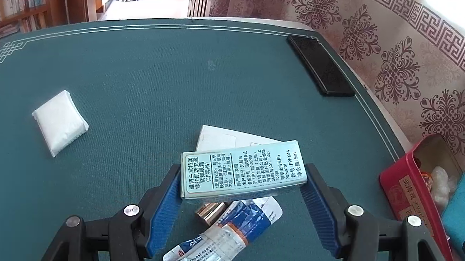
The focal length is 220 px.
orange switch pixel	not found
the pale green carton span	62 mm
